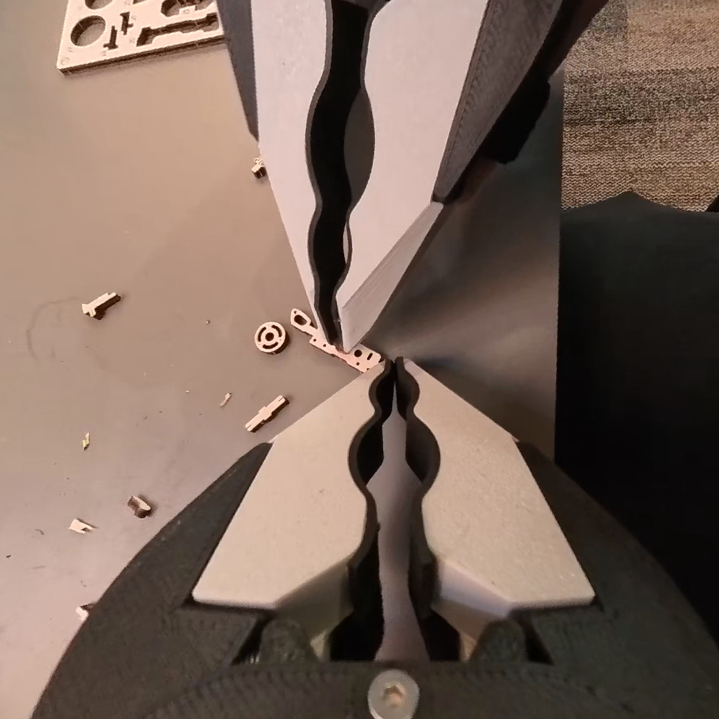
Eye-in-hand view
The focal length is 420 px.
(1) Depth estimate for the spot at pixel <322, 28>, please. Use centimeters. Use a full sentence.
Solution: From the viewpoint of this photo, the spot at pixel <322, 28> is 10.9 centimeters away.
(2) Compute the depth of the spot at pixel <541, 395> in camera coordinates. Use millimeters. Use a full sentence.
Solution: The spot at pixel <541, 395> sits 142 millimeters from the camera.
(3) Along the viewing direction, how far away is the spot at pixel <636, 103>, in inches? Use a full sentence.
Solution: Seen from the camera, the spot at pixel <636, 103> lies at a depth of 37.5 inches.
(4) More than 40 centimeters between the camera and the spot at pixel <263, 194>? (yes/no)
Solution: No
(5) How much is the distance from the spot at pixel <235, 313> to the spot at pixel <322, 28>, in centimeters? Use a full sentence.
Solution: The direct distance between the spot at pixel <235, 313> and the spot at pixel <322, 28> works out to 10.5 centimeters.
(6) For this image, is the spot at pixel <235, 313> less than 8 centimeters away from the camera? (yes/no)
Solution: No
